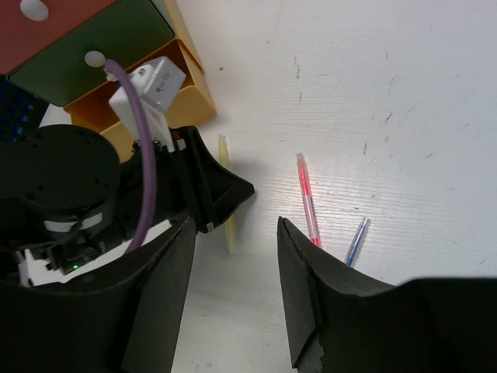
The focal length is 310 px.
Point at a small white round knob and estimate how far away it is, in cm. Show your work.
Pixel: (94, 58)
Opposite edges: (85, 59), (105, 59)
Span in the image = 105 - 85 = 20 px
True span ~ 2.2 cm
Distance = focal length * true span / span in the image = 310 * 2.2 / 20 = 34.1 cm
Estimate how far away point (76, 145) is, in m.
0.175
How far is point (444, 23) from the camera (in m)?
0.345
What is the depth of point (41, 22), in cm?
29.9
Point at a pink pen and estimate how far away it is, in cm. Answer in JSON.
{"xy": [300, 161], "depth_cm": 35.6}
